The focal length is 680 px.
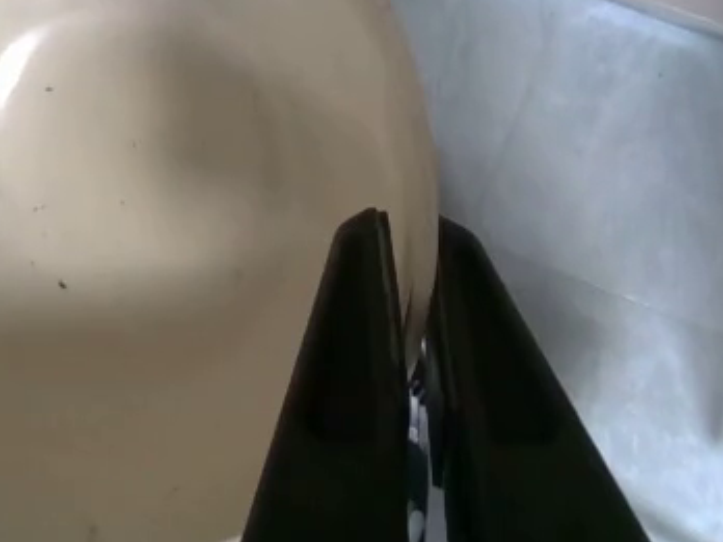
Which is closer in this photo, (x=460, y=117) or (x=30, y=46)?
(x=30, y=46)

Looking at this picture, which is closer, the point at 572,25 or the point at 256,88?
the point at 256,88

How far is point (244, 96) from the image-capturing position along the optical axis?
0.16 metres

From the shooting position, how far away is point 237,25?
0.15m

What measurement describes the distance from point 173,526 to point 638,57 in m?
0.70

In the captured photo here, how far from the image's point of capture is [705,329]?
710 mm

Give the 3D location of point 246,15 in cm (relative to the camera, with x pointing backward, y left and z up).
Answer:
(-15.0, 2.6, 5.8)

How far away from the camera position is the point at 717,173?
2.273 feet

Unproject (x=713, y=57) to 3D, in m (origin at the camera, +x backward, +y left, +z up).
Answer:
(-0.682, -0.357, 0.218)

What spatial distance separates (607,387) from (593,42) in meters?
0.36

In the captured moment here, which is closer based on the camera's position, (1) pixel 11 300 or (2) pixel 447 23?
(1) pixel 11 300

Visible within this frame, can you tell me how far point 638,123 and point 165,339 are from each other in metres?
0.65

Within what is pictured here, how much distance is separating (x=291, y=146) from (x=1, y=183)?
0.07 metres

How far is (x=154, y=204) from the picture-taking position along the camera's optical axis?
0.17m

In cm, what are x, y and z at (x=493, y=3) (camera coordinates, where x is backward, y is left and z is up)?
(-69.1, -13.5, 27.8)

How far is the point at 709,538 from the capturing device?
73.0 centimetres

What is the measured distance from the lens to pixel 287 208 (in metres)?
0.16

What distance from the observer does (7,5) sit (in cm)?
15.4

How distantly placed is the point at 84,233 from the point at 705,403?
28.07 inches

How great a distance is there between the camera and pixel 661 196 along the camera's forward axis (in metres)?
0.70

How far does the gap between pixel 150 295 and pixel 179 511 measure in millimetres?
56
